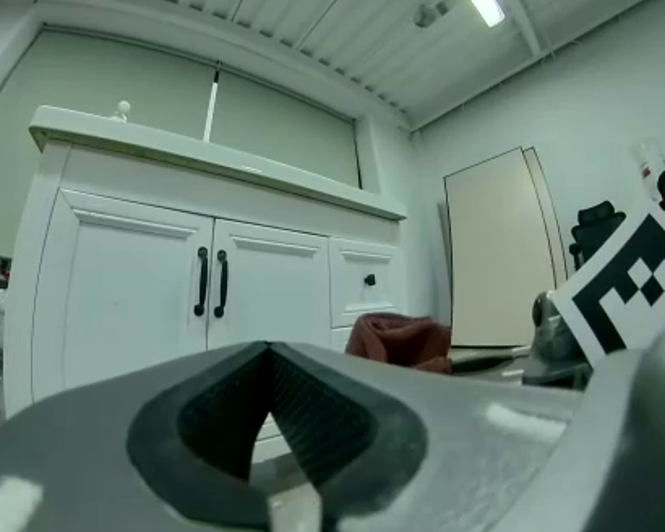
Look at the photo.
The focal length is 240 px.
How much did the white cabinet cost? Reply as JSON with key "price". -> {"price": "can't tell from the photo"}
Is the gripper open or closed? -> Closed, tips together
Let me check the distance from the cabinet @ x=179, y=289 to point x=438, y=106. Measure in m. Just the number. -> 3.63
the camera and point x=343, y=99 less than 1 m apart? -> no
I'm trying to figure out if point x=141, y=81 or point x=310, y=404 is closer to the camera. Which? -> point x=310, y=404
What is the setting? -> It is an indoor room with white walls and a white cabinet below a covered window.
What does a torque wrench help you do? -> It helps you tighten a bolt or nut to a specific torque.
